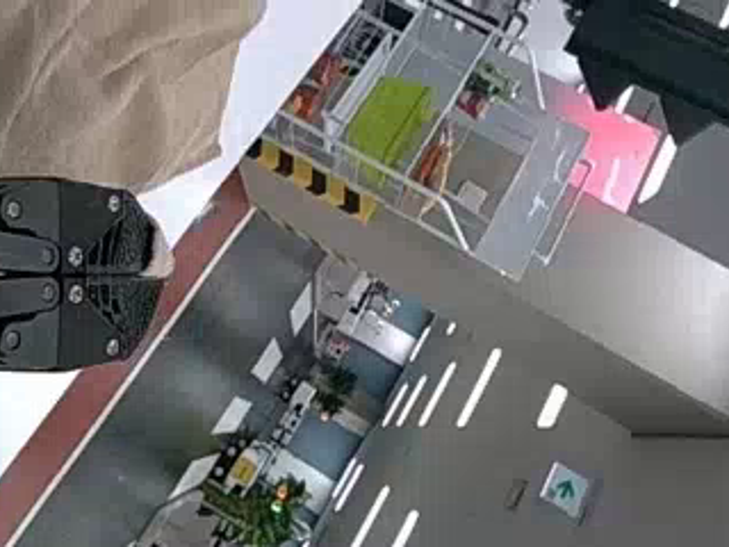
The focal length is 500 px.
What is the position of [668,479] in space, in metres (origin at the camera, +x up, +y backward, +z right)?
(-1.009, -2.516, 1.479)

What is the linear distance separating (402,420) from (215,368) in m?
6.803

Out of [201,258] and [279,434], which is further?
[279,434]

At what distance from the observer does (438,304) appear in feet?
9.399

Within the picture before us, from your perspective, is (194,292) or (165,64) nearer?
(165,64)

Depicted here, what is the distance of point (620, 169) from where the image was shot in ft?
8.827

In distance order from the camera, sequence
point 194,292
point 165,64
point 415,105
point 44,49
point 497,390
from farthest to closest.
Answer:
point 497,390 → point 194,292 → point 415,105 → point 165,64 → point 44,49

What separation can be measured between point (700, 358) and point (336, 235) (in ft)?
5.984

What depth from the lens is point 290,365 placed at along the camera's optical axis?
404.21 inches

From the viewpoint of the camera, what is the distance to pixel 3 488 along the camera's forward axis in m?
2.238

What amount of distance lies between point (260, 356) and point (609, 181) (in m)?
5.045

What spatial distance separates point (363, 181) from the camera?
195.3 cm

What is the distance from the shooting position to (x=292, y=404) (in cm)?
1255.3

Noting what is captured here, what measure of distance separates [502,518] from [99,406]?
3066 mm

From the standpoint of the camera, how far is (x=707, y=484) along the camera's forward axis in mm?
2282

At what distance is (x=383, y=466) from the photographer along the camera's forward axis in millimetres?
9757

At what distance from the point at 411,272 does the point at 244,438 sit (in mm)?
7927

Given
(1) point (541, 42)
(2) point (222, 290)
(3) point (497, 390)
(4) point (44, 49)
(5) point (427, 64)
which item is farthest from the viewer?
(1) point (541, 42)

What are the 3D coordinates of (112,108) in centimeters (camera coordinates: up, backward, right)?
(13.0, -37.2, -19.8)

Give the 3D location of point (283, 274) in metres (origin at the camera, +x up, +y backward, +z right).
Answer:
(-0.012, -5.252, -0.875)

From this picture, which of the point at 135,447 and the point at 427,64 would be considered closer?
the point at 427,64

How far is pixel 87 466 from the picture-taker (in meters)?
3.057

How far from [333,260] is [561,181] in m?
5.435
